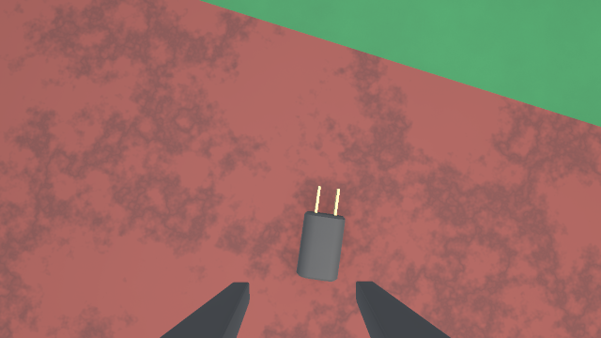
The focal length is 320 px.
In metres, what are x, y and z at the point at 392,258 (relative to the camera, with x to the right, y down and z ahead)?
(0.063, 0.061, 0.217)

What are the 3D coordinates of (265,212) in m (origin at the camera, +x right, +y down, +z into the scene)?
(-0.024, 0.030, 0.218)

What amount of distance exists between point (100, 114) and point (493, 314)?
0.303 metres

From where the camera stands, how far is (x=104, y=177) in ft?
0.718

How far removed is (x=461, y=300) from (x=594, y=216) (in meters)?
0.109

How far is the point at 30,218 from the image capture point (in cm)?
21.7

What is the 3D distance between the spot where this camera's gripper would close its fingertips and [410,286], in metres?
0.099

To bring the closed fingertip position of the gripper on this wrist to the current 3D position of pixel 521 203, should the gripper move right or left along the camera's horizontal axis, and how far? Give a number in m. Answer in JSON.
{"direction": "right", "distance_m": 0.152}

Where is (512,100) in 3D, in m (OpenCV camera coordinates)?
(0.150, -0.048, 0.223)

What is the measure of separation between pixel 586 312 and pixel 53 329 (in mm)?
361

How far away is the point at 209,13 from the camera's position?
0.739 ft

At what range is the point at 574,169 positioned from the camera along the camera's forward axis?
0.725 ft

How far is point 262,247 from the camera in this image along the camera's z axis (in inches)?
8.55

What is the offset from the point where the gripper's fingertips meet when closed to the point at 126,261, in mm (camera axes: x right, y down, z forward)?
(-119, 3, 61)

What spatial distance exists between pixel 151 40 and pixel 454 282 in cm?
26.9

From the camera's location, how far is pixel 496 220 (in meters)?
0.219

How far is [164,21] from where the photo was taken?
0.738 ft

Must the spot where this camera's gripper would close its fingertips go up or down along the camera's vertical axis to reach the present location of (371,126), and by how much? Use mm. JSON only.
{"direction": "up", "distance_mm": 89}

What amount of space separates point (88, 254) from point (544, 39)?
35.4 centimetres

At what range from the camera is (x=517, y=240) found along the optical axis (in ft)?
0.716

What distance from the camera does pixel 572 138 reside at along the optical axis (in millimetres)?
222

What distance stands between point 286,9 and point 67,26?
156mm
